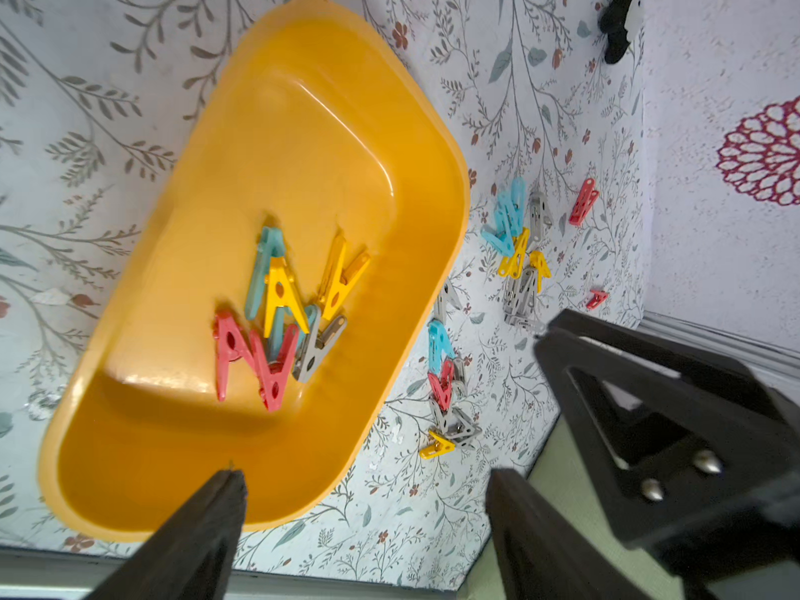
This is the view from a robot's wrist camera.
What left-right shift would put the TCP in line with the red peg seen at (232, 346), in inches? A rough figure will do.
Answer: Left by 3 in
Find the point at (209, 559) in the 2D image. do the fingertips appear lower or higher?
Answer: Higher
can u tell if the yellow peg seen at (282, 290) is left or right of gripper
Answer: Left
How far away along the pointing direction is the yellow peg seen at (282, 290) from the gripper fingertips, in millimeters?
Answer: 122 mm
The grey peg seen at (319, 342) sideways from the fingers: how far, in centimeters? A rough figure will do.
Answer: Left by 4 cm
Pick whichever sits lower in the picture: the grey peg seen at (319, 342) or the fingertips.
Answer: The fingertips
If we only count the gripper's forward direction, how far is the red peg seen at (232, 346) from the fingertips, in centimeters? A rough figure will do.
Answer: 11 cm
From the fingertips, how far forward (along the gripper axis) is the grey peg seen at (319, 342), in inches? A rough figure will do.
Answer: 6 in
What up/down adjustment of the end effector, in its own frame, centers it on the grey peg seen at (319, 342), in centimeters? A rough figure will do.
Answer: Down by 5 cm
